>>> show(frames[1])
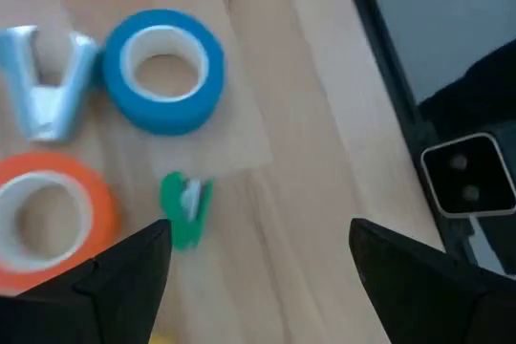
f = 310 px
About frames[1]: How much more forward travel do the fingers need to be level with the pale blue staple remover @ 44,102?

About 5.4 centimeters along the axis.

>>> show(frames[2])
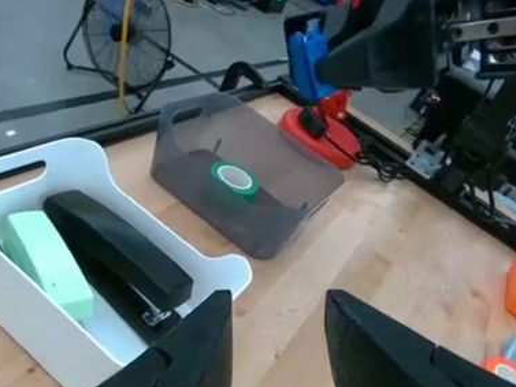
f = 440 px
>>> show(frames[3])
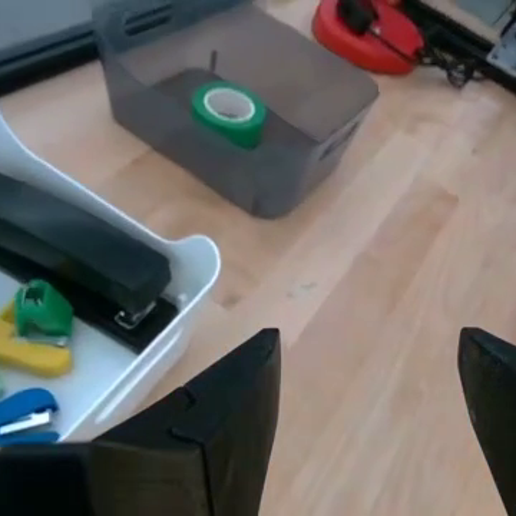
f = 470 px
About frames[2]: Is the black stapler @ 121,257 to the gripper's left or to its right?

Left for the black stapler @ 121,257.

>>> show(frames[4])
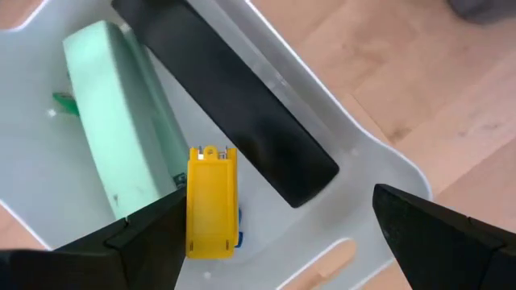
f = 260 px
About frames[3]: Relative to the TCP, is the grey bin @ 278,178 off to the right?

Nope.

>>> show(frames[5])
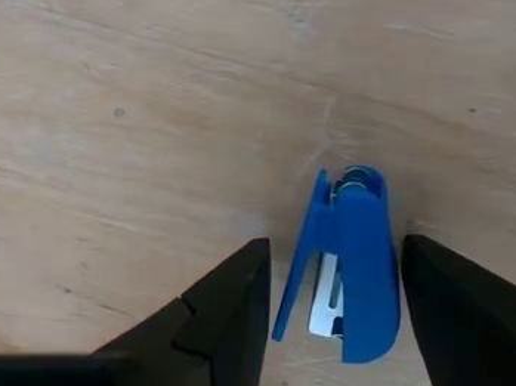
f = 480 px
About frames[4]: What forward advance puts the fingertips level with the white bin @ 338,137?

That'd be 7.3 centimeters.

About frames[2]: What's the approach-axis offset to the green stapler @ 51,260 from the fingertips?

18.2 centimeters in the pointing direction.

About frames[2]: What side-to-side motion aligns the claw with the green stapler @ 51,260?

For the green stapler @ 51,260: 13.8 centimeters left.

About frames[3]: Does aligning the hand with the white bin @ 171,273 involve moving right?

Nope.

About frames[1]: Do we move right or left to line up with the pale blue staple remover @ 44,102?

That's left.

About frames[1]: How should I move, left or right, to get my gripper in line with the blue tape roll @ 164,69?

Pretty sure it's left.

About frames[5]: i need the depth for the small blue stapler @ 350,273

That's 9.5 centimeters.

